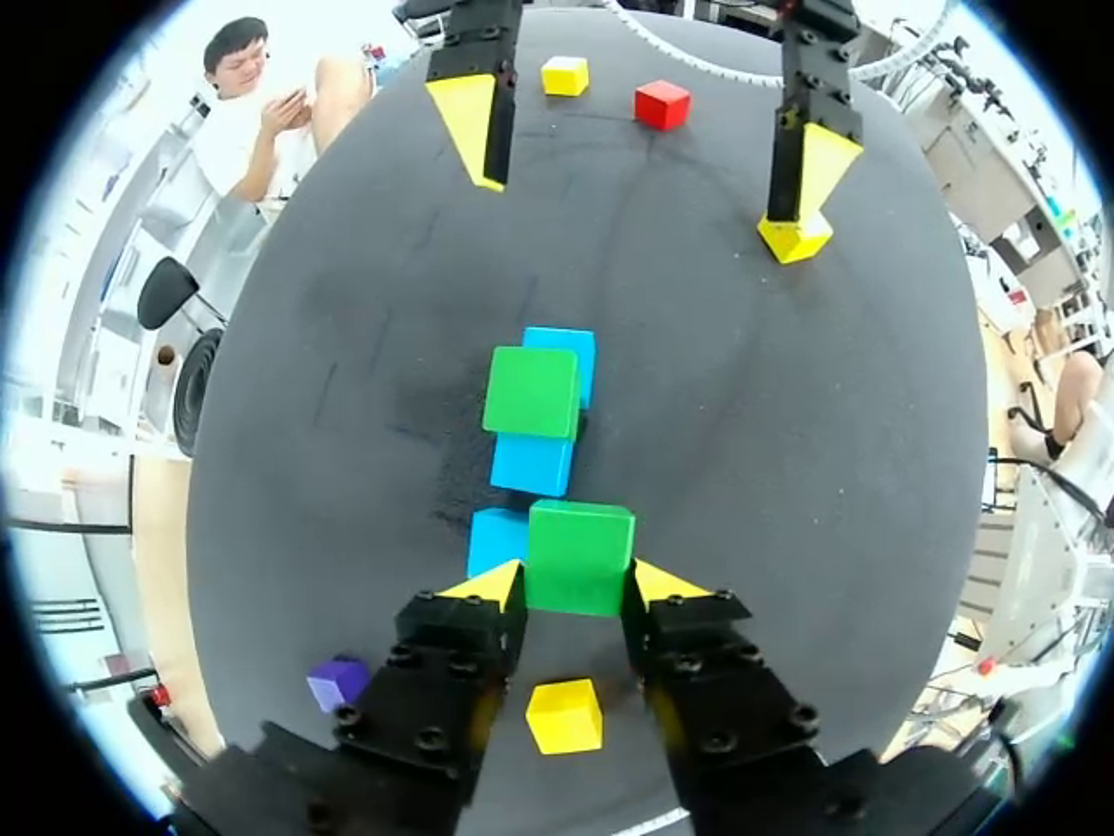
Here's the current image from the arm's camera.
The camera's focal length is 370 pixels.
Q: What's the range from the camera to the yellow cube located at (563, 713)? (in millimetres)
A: approx. 135 millimetres
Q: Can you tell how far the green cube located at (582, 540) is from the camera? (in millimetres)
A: approx. 101 millimetres
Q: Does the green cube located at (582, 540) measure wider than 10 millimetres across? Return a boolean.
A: true
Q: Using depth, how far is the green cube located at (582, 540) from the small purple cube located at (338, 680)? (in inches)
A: approx. 7.4 inches
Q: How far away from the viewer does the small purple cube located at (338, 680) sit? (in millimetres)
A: approx. 143 millimetres
